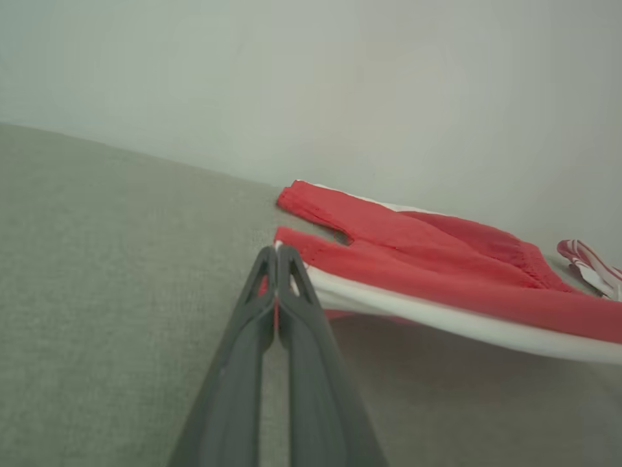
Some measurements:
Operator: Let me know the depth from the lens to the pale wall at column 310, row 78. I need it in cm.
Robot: 49.3cm.
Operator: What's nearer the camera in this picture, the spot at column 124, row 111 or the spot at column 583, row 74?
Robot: The spot at column 124, row 111.
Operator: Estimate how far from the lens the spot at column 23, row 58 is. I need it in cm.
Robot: 39.3cm.
